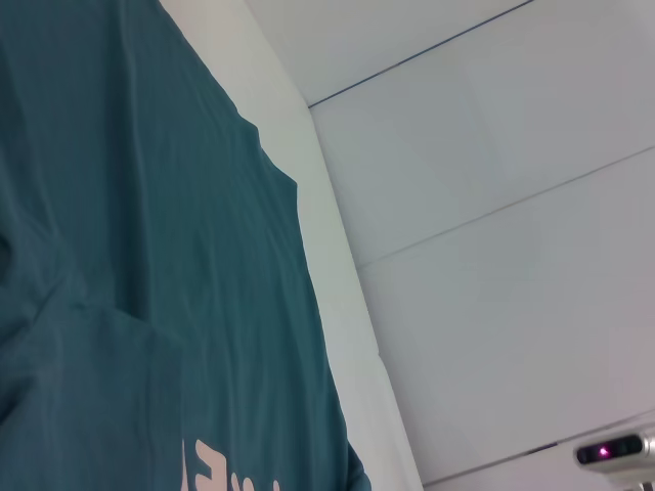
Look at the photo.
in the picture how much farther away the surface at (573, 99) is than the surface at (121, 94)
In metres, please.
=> 0.626 m
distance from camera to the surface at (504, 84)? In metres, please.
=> 1.136 m
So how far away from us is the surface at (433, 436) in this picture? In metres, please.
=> 0.942 m
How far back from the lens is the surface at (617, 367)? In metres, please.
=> 0.880 m
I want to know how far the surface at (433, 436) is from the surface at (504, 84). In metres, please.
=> 0.633 m
